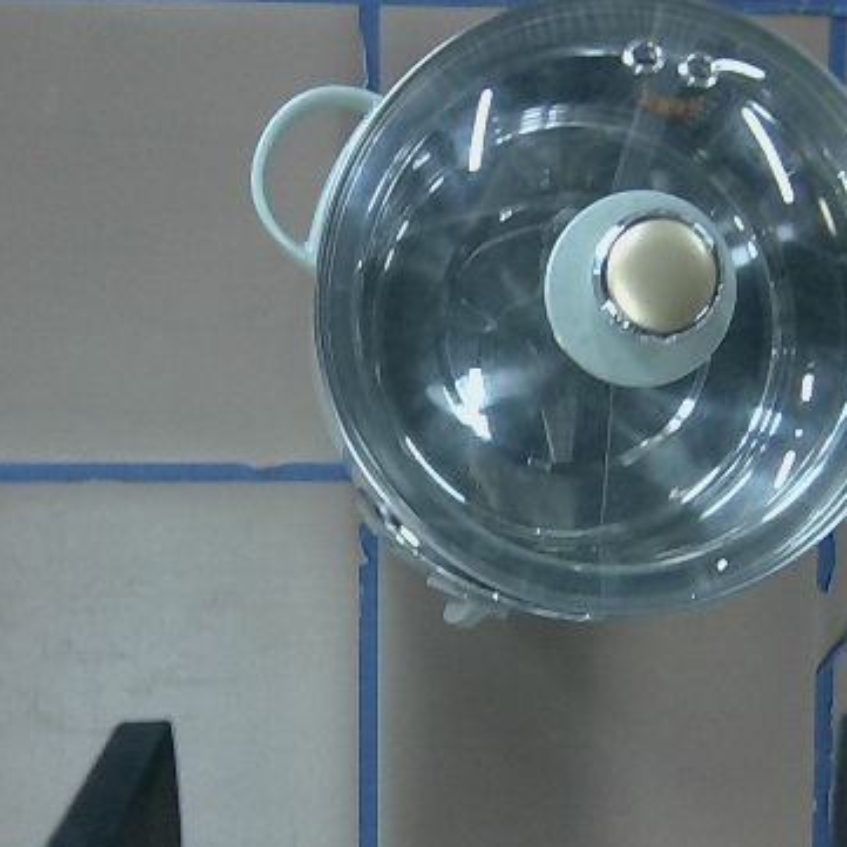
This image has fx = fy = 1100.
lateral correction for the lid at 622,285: Right
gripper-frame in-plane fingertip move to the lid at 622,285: Right by 5.0 centimetres and up by 5.9 centimetres
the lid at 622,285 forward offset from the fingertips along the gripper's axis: 22.9 centimetres
